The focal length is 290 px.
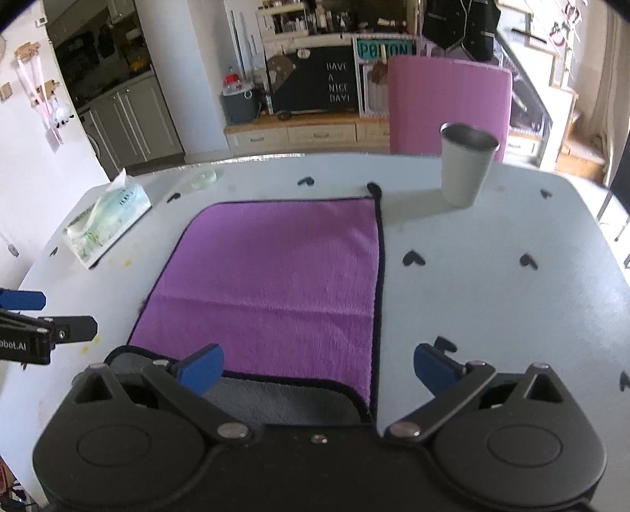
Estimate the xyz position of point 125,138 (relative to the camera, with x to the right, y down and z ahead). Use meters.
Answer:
(-1.757, -1.219, 2.006)

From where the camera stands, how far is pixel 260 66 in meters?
1.900

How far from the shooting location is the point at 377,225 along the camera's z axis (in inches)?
14.45

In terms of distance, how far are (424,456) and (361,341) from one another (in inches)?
8.94

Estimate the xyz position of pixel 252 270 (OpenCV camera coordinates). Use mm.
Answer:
(-81, -3, 343)

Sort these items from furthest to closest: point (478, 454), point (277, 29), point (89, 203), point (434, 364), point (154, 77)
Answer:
point (154, 77), point (277, 29), point (89, 203), point (434, 364), point (478, 454)

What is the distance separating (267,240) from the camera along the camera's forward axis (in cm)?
37.2

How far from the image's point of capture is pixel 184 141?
202.5cm

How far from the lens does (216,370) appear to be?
0.391 ft

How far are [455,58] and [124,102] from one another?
2.476 meters

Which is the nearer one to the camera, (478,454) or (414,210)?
(478,454)

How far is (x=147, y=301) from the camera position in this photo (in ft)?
1.096

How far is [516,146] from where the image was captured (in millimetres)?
1641

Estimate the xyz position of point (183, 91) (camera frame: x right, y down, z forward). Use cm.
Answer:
(-100.7, -133.3, 167.6)

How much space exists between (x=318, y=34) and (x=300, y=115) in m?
0.623

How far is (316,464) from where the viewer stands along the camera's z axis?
0.153ft

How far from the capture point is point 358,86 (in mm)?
1578

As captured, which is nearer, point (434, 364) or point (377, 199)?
point (434, 364)

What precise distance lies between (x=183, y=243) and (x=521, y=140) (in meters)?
2.242

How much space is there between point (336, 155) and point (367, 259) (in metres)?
0.256

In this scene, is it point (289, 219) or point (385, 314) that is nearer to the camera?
point (385, 314)

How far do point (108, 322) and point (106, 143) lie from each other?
2746mm

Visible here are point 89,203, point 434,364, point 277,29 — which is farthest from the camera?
point 277,29
